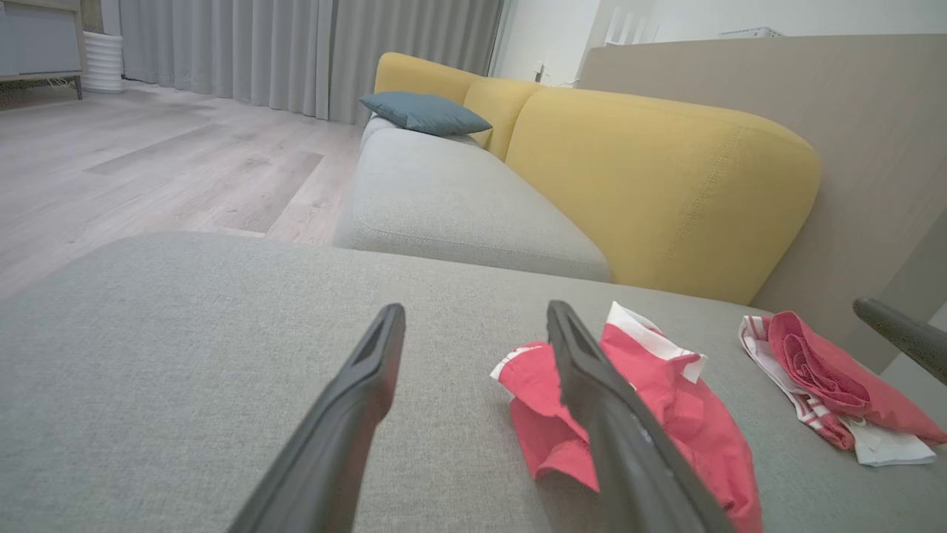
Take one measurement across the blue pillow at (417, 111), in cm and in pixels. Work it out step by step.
Real size ~ 64.4 cm
Edge pixels: (361, 98), (490, 128)
Size in the image = sqrt((490 - 361)**2 + (128 - 98)**2) = 132 px
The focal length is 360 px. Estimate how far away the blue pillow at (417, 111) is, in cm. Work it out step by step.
Depth = focal length * real size / size in the image = 360 * 64.4 / 132 = 175.6 cm
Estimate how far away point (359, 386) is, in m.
0.076
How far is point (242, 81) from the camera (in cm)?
311.0
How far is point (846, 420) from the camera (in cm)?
33.0
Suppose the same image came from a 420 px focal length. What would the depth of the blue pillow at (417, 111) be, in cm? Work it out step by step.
Depth = focal length * real size / size in the image = 420 * 64.4 / 132 = 204.9 cm
